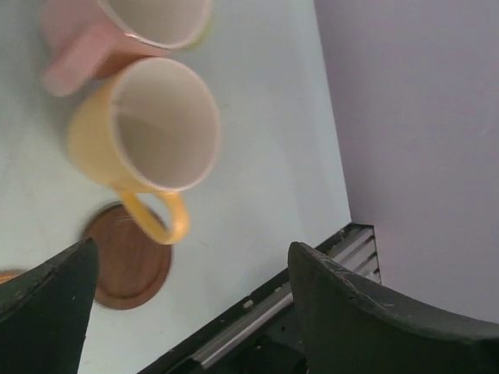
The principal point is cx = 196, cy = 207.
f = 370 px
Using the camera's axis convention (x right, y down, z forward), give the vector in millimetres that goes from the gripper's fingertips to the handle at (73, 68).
(-61, -90, 42)
